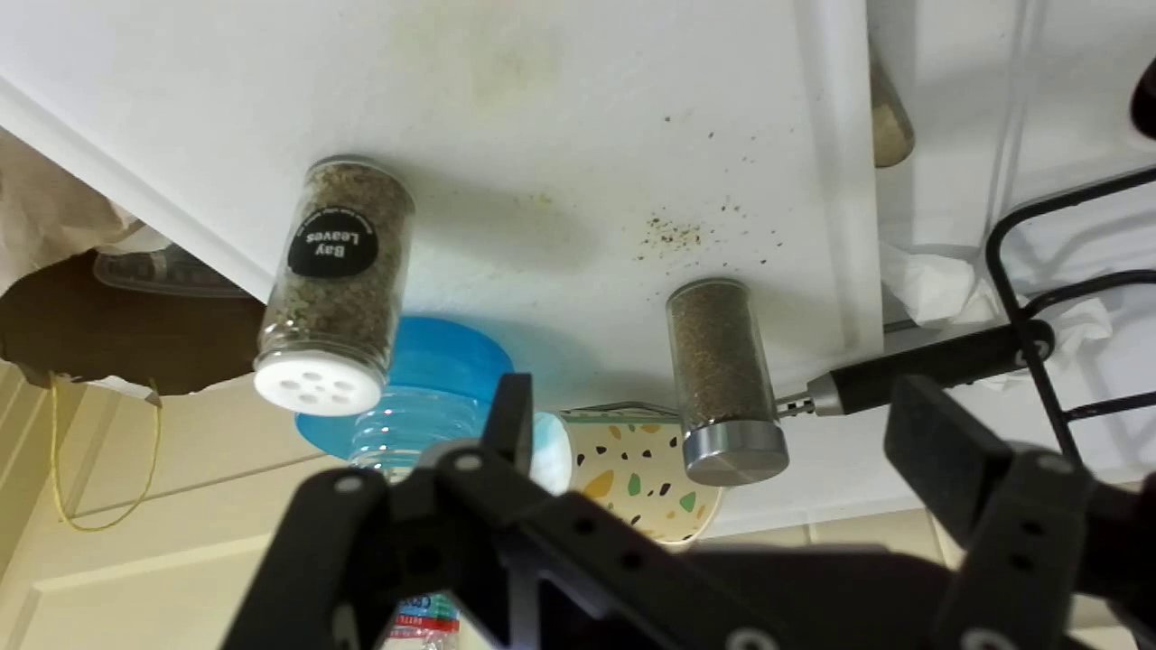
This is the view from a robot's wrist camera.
**Question:** How far is the silver lid at column 732, row 450 from the black tool handle at column 981, row 355, in cm?
**Answer:** Straight line: 19.0 centimeters.

**Question:** how wide would u say the silver lid is
Measure in cm.
**Answer:** I'd estimate 4.2 centimeters.

**Question:** Which one is more in the foreground, the black tool handle or the silver lid?
**Answer:** The silver lid.

